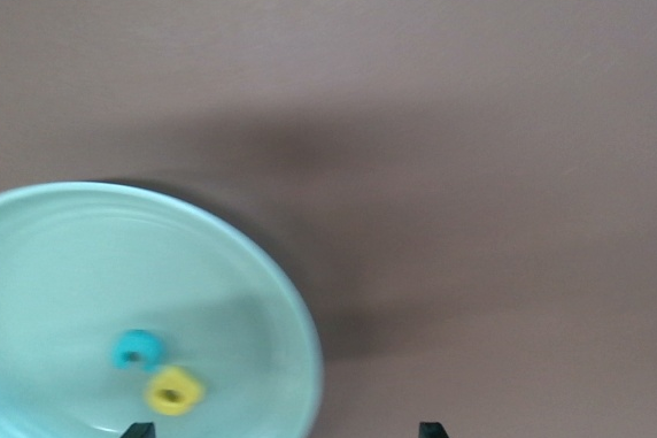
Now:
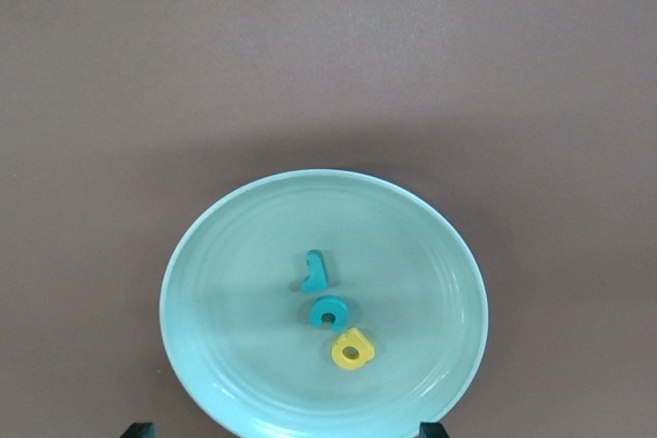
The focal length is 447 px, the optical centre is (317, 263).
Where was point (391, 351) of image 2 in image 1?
[221, 388]
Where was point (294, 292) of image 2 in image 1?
[85, 330]
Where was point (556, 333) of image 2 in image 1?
[410, 350]
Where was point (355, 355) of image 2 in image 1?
[178, 398]
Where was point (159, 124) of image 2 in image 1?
out of view
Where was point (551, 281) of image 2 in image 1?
[395, 291]
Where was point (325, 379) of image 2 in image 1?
hidden
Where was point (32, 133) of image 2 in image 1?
out of view
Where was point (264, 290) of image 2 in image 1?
[47, 330]
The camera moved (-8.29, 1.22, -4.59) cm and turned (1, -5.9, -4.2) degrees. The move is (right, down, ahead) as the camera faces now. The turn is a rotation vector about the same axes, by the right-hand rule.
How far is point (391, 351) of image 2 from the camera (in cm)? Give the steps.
Match in image 1: (221, 388)
Lens distortion: small
Without the rotation = (221, 388) rotated by (-1, 5.9, 4.2) degrees = (259, 389)
Disparity in x = 259 - 391 = -132 px
Pixels from centre = 259 - 317 = -58 px
Depth = (focal length * move right - pixels from centre * move ahead) / disparity = (447 * (-8.29) - (-58) * (-4.59)) / (-132) = (-3705.63 - 266.22) / (-132) = -3971.85 / (-132) = 30.1 cm
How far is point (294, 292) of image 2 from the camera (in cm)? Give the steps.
Match in image 1: (85, 330)
Lens distortion: small
Without the rotation = (85, 330) rotated by (-1, 5.9, 4.2) degrees = (136, 320)
Disparity in x = 136 - 294 = -158 px
Pixels from centre = 136 - 317 = -181 px
Depth = (focal length * move right - pixels from centre * move ahead) / disparity = (447 * (-8.29) - (-181) * (-4.59)) / (-158) = (-3705.63 - 830.79) / (-158) = -4536.42 / (-158) = 28.7 cm
